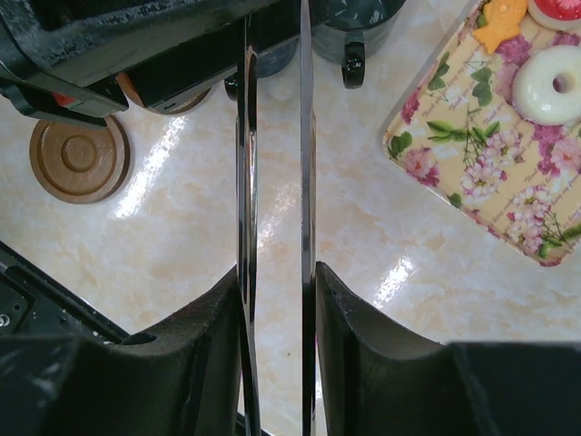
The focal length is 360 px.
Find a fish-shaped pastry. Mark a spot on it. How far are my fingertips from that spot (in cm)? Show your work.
Where the fingertips would meet: at (281, 269), depth ≈ 14.9 cm
Fish-shaped pastry: at (499, 17), depth ≈ 32.6 cm
Ahead = object depth − fingertip depth = 32.6 − 14.9 = 17.7 cm
Right of the fingertips ≈ 19.8 cm
Down from the fingertips ≈ -20.9 cm
Distance = √(ahead² + right² + down²) = √(17.7² + 19.8² + (-20.9)²) = 33.8 cm
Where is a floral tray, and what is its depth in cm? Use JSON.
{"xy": [503, 168], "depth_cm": 34.8}
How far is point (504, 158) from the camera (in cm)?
34.7
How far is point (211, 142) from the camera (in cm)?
37.6
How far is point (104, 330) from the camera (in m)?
0.40
